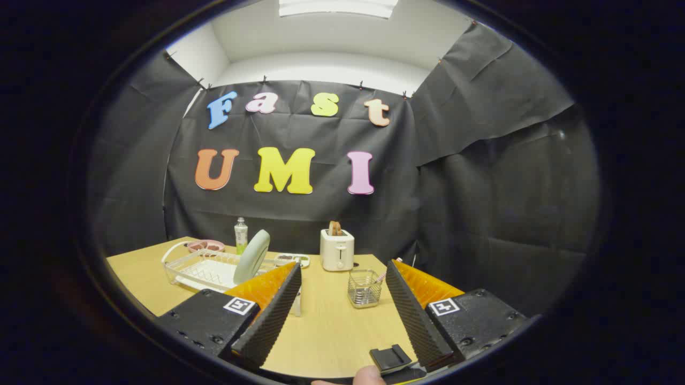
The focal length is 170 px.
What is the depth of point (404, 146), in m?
1.130
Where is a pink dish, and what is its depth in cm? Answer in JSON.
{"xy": [206, 244], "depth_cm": 64.2}
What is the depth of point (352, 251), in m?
0.654
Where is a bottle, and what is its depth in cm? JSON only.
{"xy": [241, 236], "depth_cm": 63.5}
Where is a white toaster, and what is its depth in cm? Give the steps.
Location: (336, 249)
Endpoints: (320, 250), (354, 250)
Size in the image = 354 - 320 = 34 px
True size ≈ 13.2 cm
Distance = focal length * true size / size in the image = 170 * 13.2 / 34 = 66.0 cm
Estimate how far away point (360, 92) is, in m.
1.131
